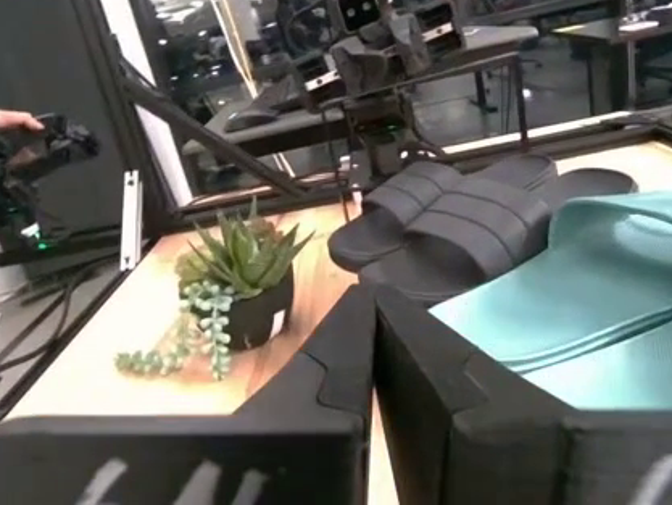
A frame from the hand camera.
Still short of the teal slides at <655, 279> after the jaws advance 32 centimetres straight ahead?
No
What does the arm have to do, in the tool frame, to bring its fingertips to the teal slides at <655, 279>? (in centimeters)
17.7 to the right, 8.3 down, 17.1 forward
